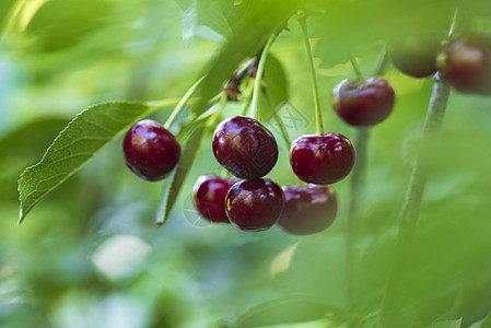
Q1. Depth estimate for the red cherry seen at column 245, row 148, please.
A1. 28.1 centimetres

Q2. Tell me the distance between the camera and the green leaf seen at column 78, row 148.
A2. 31.7 centimetres

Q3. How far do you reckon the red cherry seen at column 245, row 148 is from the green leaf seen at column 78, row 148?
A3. 6.6 centimetres

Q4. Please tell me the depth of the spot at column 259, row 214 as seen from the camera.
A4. 29.7 centimetres

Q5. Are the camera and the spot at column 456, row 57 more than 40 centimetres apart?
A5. nope

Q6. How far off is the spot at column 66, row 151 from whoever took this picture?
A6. 31.0 centimetres

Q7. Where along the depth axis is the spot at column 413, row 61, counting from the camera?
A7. 27.8 centimetres

